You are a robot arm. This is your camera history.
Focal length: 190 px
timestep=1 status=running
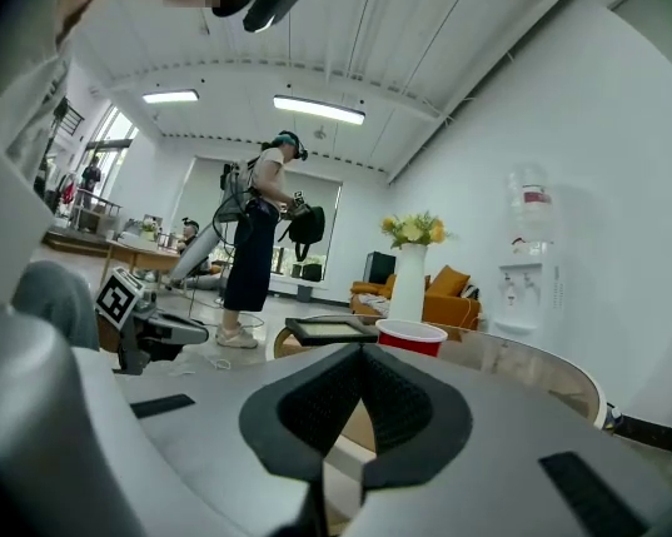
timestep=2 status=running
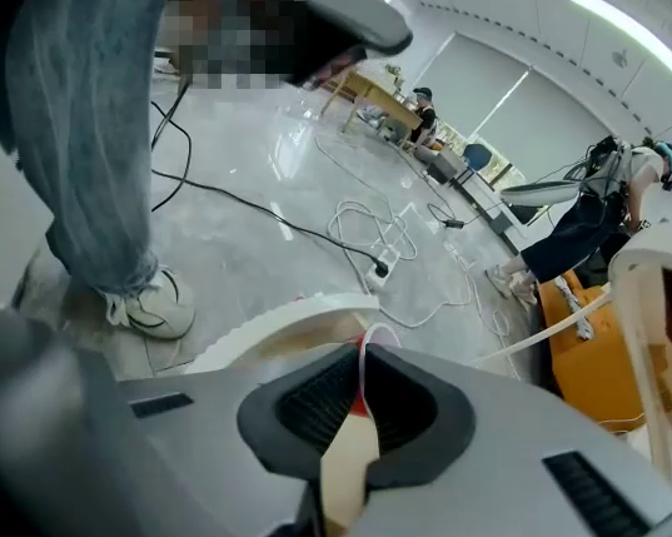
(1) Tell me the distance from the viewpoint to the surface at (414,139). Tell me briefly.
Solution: It's 2.27 m away.
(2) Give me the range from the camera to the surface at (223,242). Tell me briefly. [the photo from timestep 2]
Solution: Roughly 0.39 m from the viewpoint.
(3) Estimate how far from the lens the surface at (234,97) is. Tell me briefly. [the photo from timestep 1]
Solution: 2.19 m from the camera.
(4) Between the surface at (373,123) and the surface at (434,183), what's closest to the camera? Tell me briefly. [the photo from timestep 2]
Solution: The surface at (434,183), I think.
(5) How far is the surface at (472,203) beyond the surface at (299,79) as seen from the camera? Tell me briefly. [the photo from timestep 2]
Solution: Close to 2.37 m.
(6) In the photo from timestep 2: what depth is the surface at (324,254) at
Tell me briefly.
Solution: 0.50 m, roughly.
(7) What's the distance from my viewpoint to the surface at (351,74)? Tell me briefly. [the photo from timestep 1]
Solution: 1.61 m, roughly.
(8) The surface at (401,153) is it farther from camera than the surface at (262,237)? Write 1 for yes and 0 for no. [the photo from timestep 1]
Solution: 1
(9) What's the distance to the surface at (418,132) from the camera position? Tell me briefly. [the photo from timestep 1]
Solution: Maybe 2.28 m.
